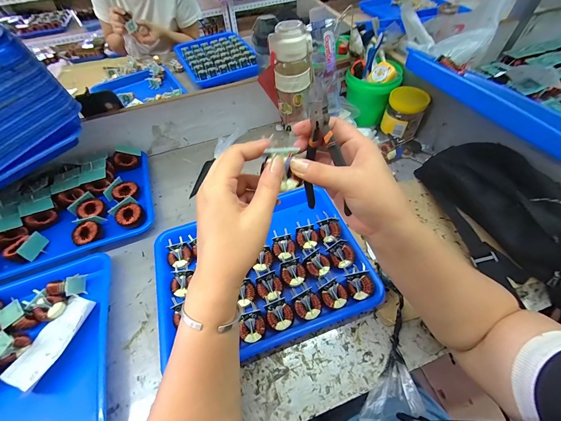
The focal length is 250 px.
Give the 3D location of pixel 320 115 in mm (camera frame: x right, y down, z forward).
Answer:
(36, -87, 230)

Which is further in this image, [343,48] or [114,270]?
[343,48]

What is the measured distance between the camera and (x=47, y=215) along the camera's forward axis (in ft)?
1.654

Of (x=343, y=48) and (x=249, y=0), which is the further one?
(x=249, y=0)

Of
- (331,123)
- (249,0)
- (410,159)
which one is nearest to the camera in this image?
(331,123)

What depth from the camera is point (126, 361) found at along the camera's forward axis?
1.229 ft

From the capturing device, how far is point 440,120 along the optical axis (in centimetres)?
54.5

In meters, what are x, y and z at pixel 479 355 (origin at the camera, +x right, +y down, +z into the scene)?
(0.221, 0.161, 0.281)

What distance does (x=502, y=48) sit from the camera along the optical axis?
745 mm

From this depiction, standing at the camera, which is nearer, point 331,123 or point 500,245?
point 331,123

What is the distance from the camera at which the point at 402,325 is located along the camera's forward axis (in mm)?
374

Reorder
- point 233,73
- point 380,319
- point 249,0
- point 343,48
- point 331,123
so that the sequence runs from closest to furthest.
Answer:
point 331,123 < point 380,319 < point 343,48 < point 233,73 < point 249,0

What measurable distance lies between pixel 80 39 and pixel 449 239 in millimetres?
2698

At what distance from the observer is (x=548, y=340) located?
228 millimetres

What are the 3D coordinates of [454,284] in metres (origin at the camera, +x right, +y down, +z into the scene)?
(0.182, 0.077, 0.264)

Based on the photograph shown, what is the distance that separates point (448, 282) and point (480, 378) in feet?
0.410

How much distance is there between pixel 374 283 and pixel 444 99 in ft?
1.362

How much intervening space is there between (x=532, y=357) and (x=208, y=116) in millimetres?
666

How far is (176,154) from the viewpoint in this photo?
64.4 cm

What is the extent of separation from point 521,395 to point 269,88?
63.4 centimetres

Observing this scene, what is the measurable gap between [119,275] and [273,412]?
338 mm

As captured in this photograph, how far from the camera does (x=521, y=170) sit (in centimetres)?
39.2

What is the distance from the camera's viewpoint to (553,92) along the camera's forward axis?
61.5 cm
